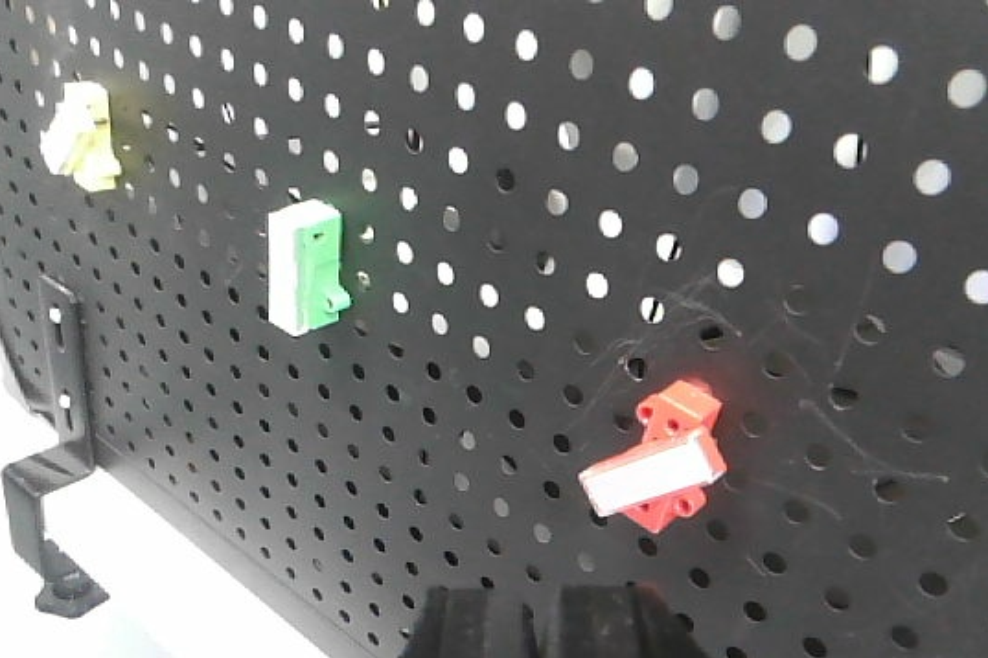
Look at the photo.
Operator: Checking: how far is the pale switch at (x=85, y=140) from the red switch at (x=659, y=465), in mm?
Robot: about 246 mm
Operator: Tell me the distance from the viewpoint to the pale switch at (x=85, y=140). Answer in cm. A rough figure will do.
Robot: about 33 cm
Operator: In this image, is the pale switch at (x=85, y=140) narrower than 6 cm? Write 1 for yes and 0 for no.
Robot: 1
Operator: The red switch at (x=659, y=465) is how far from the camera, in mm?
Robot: about 215 mm
